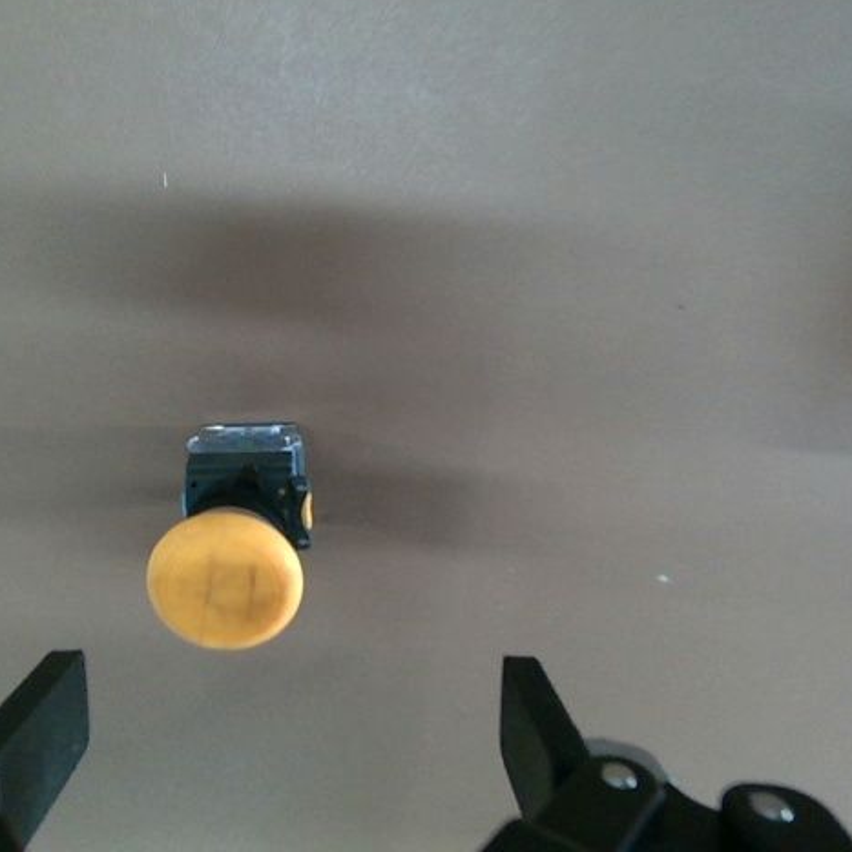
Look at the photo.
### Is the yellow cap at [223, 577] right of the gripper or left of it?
left

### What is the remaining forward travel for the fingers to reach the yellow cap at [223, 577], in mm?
12 mm

